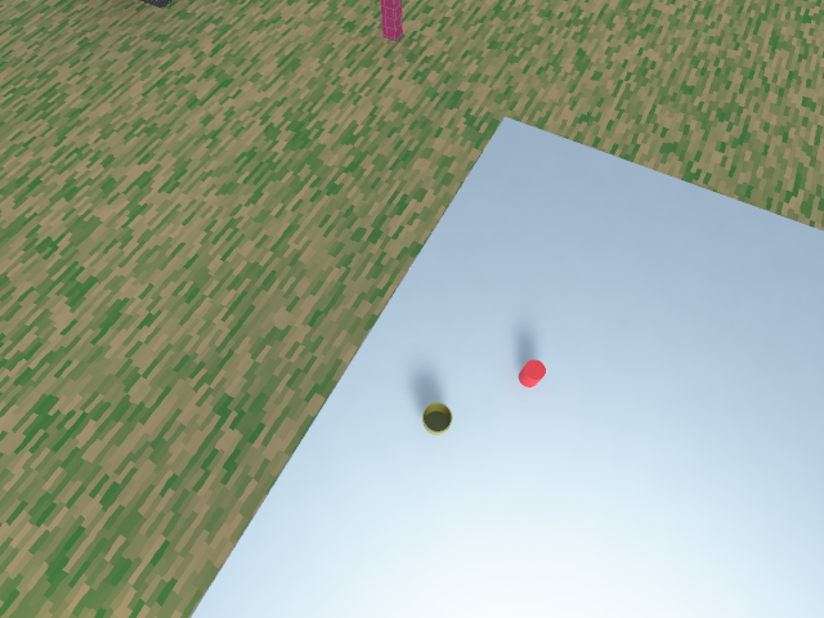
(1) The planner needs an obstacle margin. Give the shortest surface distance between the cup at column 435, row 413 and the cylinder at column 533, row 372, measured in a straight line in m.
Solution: 0.136
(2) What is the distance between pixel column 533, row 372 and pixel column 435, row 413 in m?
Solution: 0.172
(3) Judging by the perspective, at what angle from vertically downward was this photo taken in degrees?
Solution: 25
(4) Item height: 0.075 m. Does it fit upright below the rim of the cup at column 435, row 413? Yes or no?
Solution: No
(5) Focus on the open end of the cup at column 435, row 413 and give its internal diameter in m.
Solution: 0.042
